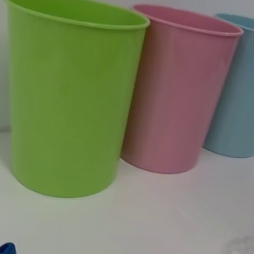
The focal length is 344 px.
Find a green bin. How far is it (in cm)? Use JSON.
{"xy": [70, 93], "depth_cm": 37.4}
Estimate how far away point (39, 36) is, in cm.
34.3
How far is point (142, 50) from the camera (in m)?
0.463
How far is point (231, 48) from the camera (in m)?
0.469
